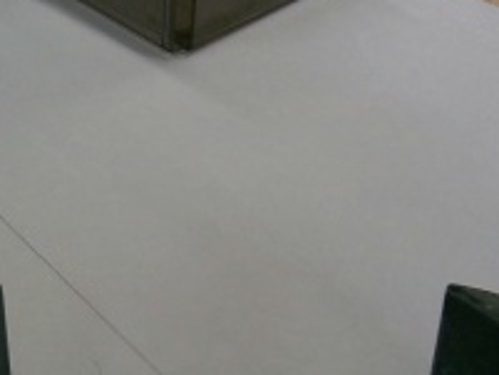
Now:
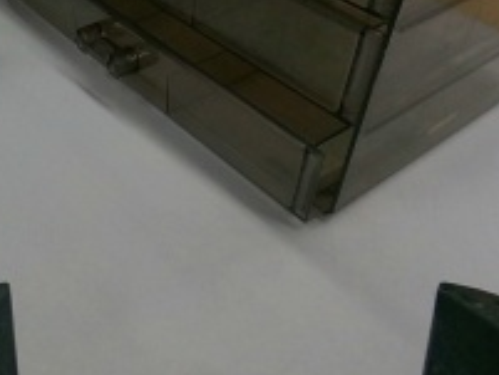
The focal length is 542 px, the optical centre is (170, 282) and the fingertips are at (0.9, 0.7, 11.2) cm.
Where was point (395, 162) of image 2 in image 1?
[241, 17]
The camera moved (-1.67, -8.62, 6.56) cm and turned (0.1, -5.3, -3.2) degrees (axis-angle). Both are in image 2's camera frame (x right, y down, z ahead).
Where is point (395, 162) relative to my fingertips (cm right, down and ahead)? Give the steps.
In image 1: (241, 17)
Lens distortion: small
Corrected for the turn = (241, 17) rotated by (-0.1, 5.3, 3.2) degrees = (308, 19)
Shift in y = 19 - 162 = -143 px
Pixels from centre = 19 - 282 = -263 px
Depth = (focal length * move down - pixels from centre * move ahead) / shift = (542 * (-8.62) - (-263) * 6.56) / (-143) = (-4672.04 - (-1725.28)) / (-143) = -2946.76 / (-143) = 20.6 cm
Right of the camera = (x - centre x) * depth / focal length = (395 - 170) * 20.6 / 542 = 8.6 cm
Down from the camera = (y - centre y) * depth / focal length = (162 - 282) * 20.6 / 542 = -4.6 cm
From the fingertips = (right, down, depth) - fingertips = (8.6, -4.6, 20.6) - (0.9, 0.7, 11.2) = (7.7, -5.3, 9.4) cm
Would the fingertips close on that exact spot? no
